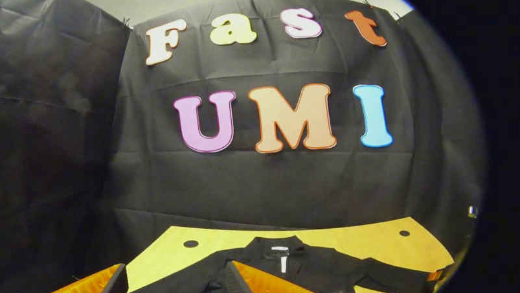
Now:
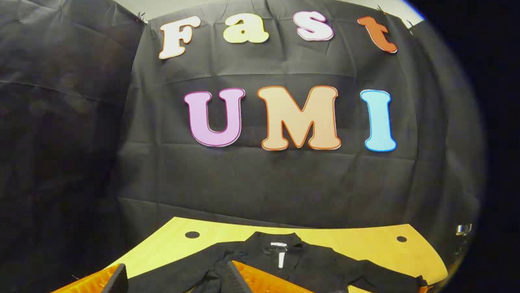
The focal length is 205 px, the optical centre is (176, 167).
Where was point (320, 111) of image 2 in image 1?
[313, 110]
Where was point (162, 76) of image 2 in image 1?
[151, 83]
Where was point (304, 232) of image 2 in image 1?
[304, 234]
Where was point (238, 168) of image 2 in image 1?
[233, 173]
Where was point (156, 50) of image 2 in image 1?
[142, 56]
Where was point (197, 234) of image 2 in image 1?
[196, 243]
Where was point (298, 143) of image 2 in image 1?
[293, 144]
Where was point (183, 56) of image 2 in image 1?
[170, 60]
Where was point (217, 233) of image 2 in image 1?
[217, 240]
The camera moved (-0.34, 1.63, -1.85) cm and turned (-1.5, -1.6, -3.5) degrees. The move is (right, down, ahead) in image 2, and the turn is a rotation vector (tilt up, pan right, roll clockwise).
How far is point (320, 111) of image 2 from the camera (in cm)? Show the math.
In image 1: (313, 110)
Lens distortion: too large to triangulate
Depth ~ 64.4 cm
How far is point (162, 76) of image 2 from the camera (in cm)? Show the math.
In image 1: (151, 83)
Lens distortion: too large to triangulate
Depth ~ 100.9 cm
